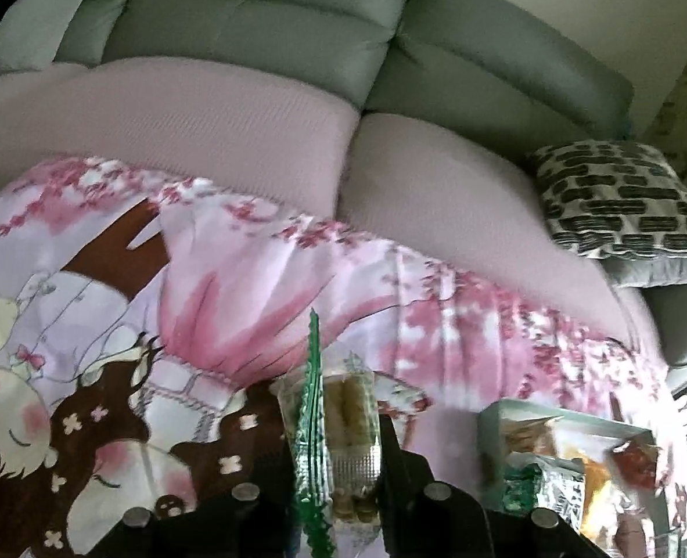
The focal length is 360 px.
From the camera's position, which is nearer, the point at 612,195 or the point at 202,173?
the point at 202,173

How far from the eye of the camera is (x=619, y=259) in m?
0.53

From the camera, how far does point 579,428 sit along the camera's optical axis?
0.28 meters

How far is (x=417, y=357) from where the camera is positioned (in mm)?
287

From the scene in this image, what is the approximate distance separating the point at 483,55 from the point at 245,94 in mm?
620

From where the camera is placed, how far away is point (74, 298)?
21.2cm

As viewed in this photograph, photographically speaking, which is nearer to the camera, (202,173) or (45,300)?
(45,300)

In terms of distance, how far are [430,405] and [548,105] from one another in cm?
97.0

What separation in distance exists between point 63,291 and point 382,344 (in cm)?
26.2

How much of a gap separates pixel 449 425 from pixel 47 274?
1.136ft

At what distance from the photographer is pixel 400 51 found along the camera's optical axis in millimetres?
777

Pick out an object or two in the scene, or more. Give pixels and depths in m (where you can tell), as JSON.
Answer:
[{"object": "pink cartoon cloth", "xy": [65, 353], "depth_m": 0.185}, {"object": "clear green-edged biscuit packet", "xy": [337, 433]}, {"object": "pink-cushioned grey sofa", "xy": [244, 45], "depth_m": 0.722}]

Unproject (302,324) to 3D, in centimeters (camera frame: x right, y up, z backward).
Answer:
(-3.2, -3.5, -27.5)

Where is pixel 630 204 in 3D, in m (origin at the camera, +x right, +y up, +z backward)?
(0.519, 0.162, -0.486)

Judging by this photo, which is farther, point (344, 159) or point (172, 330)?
point (344, 159)

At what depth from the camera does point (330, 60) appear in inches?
30.25

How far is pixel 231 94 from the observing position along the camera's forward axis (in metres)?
0.59

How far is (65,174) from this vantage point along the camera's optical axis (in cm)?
30.3
